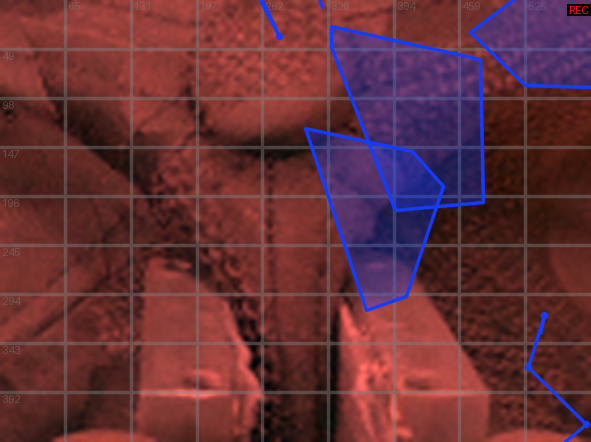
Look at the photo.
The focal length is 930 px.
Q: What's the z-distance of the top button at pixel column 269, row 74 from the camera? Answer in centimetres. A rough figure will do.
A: 9 cm
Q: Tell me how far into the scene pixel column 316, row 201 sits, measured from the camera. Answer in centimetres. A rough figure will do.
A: 9 cm
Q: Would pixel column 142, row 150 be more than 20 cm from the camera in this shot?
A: no
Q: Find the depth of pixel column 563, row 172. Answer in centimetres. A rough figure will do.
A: 11 cm
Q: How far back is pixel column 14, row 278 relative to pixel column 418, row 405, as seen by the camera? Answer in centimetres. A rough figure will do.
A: 3 cm
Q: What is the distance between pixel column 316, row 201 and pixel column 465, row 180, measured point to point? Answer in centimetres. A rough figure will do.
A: 2 cm
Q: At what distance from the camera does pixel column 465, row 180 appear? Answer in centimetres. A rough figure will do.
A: 11 cm
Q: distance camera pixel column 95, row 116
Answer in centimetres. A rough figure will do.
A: 10 cm
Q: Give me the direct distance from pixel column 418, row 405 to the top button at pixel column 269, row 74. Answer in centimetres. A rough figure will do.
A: 4 cm
